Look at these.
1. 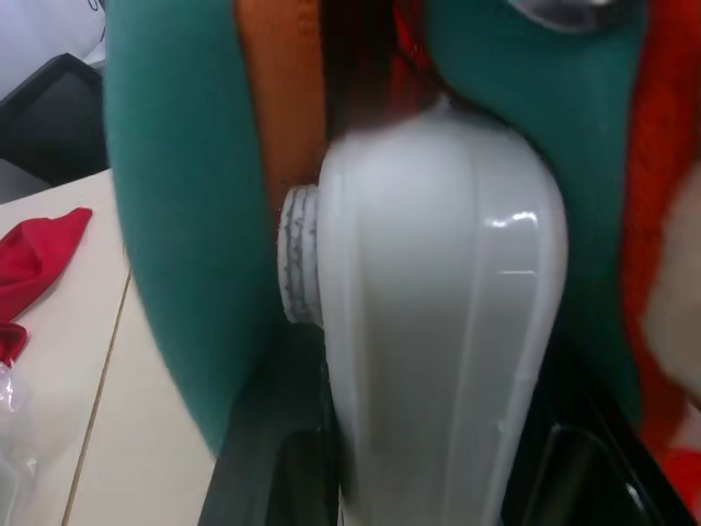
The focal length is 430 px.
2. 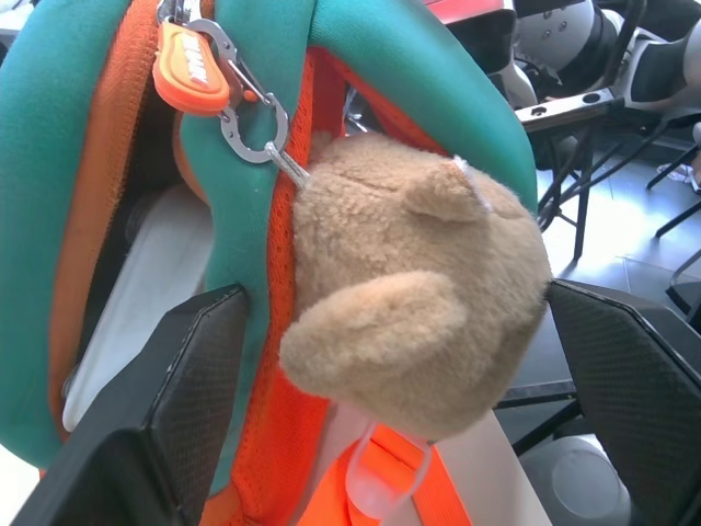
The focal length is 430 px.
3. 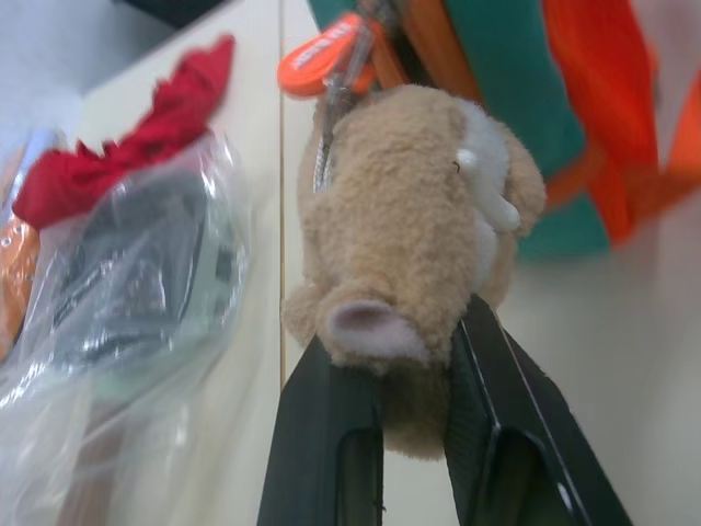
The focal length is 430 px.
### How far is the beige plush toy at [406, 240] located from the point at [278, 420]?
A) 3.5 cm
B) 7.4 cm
A

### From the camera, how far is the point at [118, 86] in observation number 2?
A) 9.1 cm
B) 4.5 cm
A

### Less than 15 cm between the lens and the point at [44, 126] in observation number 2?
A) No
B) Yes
B

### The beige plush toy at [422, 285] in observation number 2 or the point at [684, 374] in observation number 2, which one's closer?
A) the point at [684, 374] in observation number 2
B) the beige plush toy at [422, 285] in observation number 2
A

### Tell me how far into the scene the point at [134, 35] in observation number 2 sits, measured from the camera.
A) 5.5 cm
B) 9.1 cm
B

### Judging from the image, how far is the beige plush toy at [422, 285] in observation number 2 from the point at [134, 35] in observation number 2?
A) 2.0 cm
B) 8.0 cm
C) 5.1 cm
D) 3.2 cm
B

